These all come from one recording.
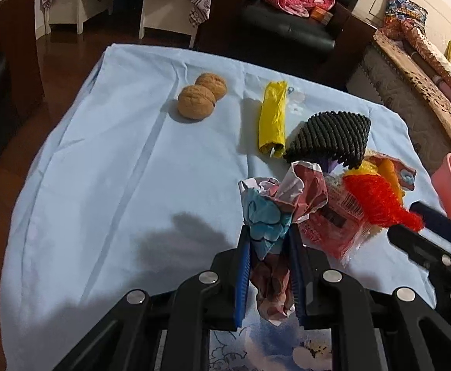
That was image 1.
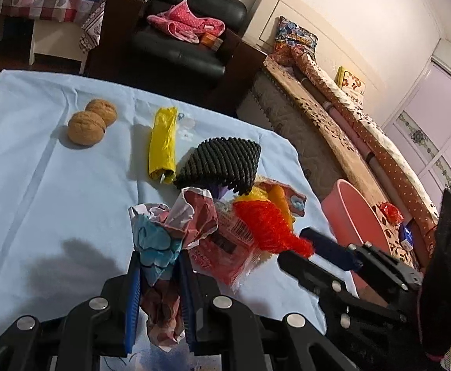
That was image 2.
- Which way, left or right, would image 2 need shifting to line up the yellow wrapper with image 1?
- Right
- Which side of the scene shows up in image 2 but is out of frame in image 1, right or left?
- Right
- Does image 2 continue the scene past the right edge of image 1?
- Yes
